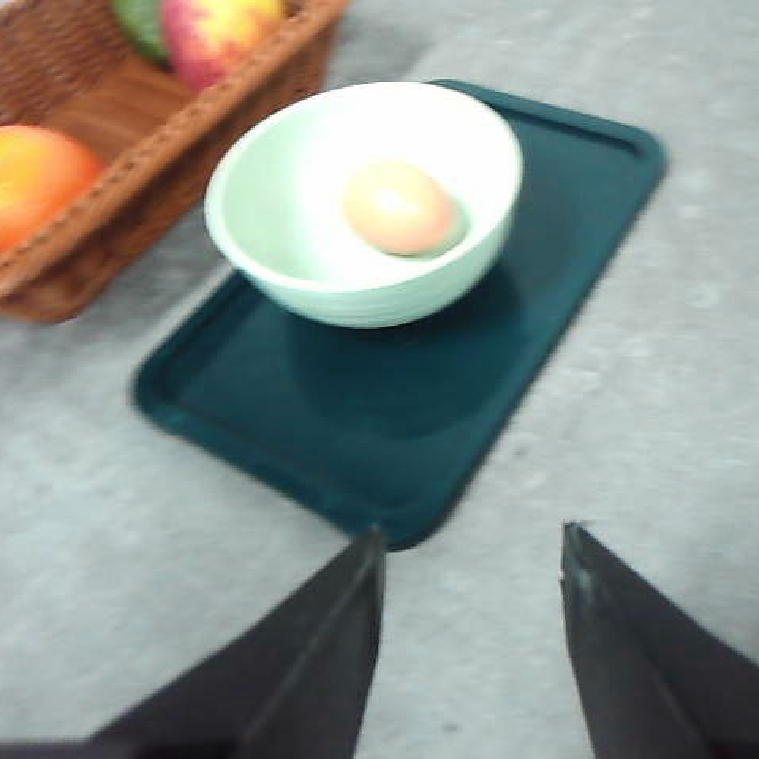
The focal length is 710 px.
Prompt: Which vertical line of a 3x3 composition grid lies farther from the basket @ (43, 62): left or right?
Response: right

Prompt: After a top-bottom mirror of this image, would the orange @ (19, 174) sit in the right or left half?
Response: left

